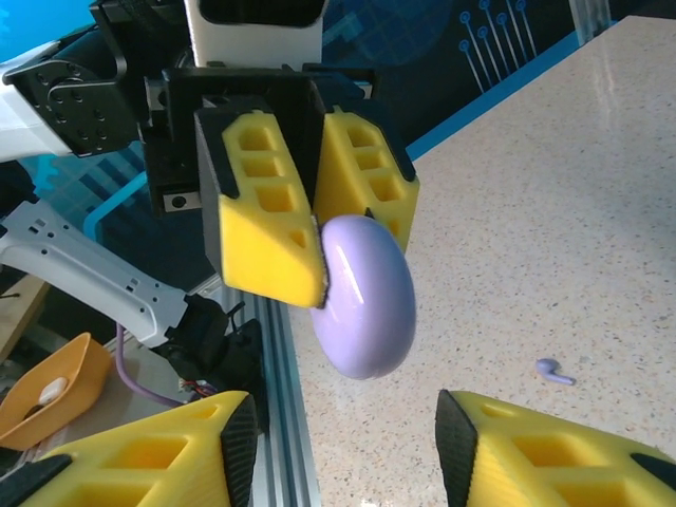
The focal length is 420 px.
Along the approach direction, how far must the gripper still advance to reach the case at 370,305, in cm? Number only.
2.0
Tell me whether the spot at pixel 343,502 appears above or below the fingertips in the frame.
below
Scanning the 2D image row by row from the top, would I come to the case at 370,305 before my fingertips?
yes
